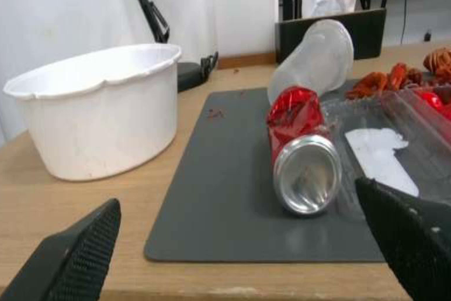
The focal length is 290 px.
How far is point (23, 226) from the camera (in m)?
0.301
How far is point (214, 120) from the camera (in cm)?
46.2
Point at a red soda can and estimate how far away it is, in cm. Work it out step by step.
Pixel: (300, 146)
Edges: (271, 153), (334, 147)
Span in the image = √((334 - 271)² + (153 - 147)²) = 63 px
Actual span ≈ 5.0 cm
Distance from the camera = focal length · actual span / span in the image = 290 · 5.0 / 63 = 23.0 cm
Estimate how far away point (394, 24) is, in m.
2.379
